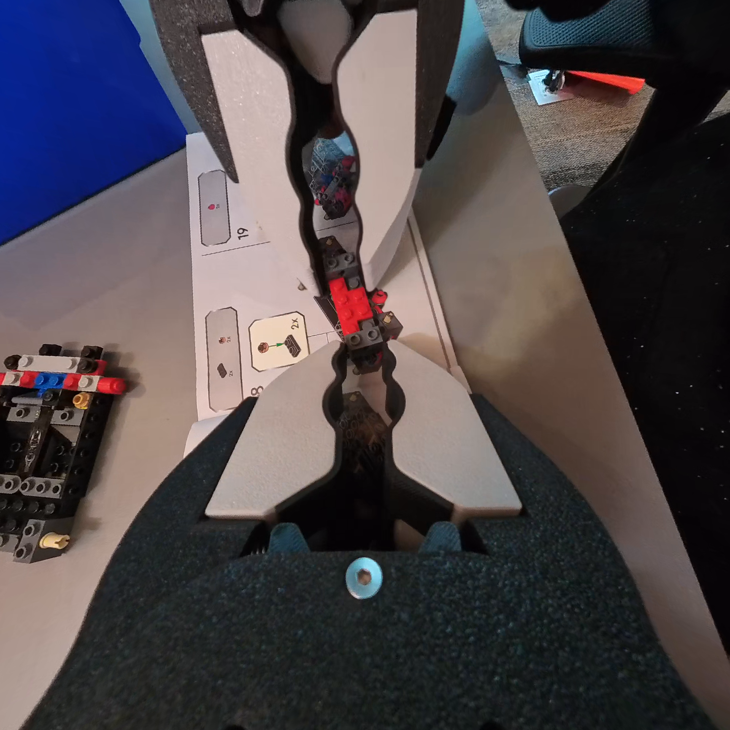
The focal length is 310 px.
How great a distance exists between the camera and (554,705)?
38 mm

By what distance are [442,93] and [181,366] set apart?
16.2 centimetres

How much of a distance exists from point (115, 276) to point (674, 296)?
312mm

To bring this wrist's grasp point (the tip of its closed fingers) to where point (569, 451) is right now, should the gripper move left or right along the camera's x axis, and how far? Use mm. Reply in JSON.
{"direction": "right", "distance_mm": 88}

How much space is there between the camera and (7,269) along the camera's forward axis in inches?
7.34

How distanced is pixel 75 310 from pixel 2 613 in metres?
0.145

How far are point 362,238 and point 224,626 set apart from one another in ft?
0.412

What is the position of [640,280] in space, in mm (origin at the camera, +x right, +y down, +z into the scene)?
(159, -49, 176)

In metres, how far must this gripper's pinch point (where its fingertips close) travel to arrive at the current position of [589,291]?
0.149

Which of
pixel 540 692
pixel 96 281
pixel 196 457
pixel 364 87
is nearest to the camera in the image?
pixel 540 692

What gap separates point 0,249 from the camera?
7.53 inches

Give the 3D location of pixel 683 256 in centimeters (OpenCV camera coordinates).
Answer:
(17.7, -6.0, 17.0)

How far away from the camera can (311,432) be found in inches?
3.24

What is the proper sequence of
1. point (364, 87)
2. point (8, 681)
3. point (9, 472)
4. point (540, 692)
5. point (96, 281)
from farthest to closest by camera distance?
point (96, 281) → point (9, 472) → point (8, 681) → point (364, 87) → point (540, 692)

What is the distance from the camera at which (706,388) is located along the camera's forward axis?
0.141 meters

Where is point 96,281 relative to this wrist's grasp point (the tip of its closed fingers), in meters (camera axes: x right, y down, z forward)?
(-0.156, -0.040, 0.034)

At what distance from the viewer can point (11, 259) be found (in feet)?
0.617

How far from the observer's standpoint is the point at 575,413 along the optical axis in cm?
13.5

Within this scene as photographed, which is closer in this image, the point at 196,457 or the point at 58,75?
the point at 196,457

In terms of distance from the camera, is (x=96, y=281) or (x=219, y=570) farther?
(x=96, y=281)

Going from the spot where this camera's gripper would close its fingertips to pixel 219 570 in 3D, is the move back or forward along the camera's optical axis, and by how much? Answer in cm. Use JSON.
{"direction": "back", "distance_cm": 9.3}

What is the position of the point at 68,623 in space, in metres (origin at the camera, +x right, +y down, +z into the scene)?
(-0.126, 0.110, 0.130)

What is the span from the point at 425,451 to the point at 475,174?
171 mm

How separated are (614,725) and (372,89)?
151mm

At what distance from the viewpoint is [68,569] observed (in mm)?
136

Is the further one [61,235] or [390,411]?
[61,235]

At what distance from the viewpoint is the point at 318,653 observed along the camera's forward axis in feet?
0.139
